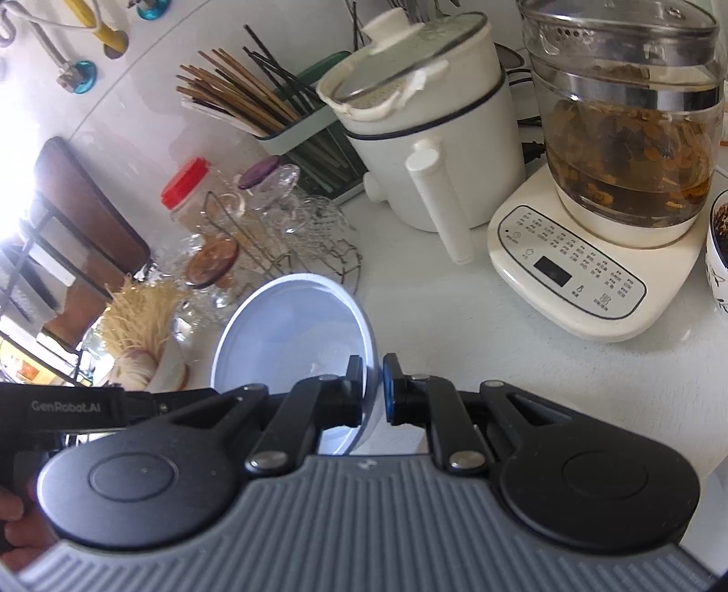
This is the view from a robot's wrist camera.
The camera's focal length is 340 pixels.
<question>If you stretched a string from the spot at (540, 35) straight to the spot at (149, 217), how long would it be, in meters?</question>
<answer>0.600 meters</answer>
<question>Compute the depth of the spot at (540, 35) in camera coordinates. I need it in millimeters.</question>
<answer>145 millimeters</answer>
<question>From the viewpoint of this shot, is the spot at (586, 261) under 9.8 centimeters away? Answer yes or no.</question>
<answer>no</answer>
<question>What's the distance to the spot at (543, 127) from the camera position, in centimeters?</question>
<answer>22.5 centimeters</answer>
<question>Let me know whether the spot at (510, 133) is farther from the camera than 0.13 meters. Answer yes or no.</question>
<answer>yes</answer>
